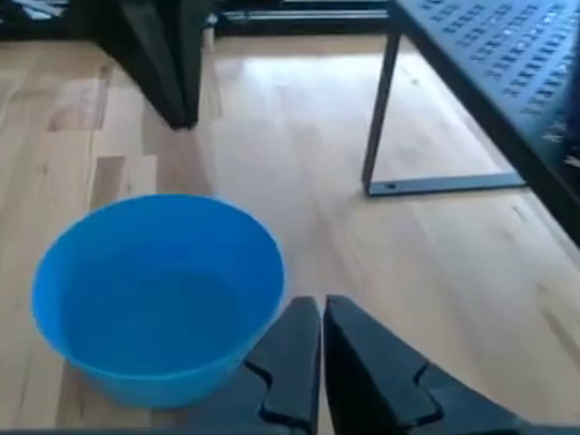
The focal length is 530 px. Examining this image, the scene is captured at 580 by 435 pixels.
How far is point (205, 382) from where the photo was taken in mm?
226

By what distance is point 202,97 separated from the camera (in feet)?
1.564

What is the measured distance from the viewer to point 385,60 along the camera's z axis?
0.324 m

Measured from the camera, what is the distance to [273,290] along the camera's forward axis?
26.3cm

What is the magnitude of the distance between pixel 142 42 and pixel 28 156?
207 millimetres

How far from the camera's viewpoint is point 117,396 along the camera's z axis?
0.237m

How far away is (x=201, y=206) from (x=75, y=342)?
0.310 ft

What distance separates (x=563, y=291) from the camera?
0.323 meters

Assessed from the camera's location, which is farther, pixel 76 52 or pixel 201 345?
pixel 76 52

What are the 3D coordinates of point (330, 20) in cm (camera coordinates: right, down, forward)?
(4.5, -22.2, 59.7)

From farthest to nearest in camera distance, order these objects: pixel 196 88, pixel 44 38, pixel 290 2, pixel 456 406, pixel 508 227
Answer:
pixel 290 2 → pixel 44 38 → pixel 508 227 → pixel 196 88 → pixel 456 406

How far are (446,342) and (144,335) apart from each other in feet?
0.534

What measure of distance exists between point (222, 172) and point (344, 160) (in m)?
0.097

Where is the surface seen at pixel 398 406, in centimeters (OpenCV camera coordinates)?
(1.3, 2.3, 6.3)

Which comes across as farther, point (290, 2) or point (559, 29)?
point (290, 2)

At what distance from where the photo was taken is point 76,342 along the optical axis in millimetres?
256

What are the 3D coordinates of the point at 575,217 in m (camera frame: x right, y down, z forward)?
(0.090, 0.000, 0.168)

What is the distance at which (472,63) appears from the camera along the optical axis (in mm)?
239

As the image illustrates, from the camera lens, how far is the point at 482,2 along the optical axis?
30.1cm

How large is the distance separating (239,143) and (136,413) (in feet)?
0.786

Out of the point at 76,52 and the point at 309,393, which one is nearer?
the point at 309,393

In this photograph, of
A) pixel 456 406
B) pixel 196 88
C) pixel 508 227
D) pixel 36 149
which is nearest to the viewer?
pixel 456 406
